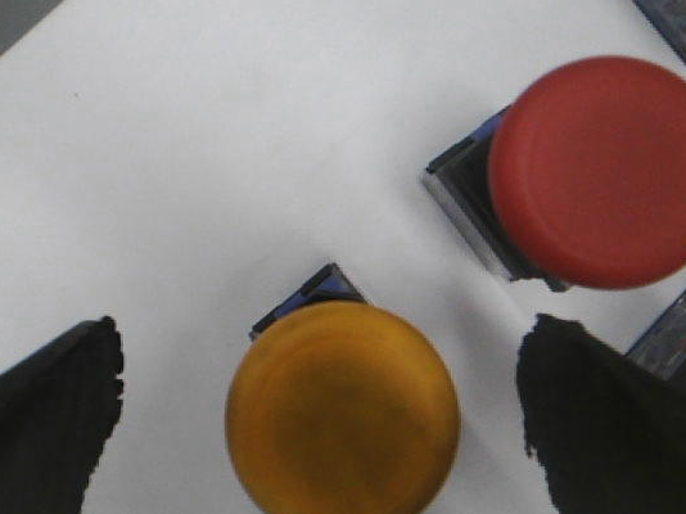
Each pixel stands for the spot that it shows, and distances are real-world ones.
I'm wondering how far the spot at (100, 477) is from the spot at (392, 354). 115 mm
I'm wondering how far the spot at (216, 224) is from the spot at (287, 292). 28 mm
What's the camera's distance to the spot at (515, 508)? 180 mm
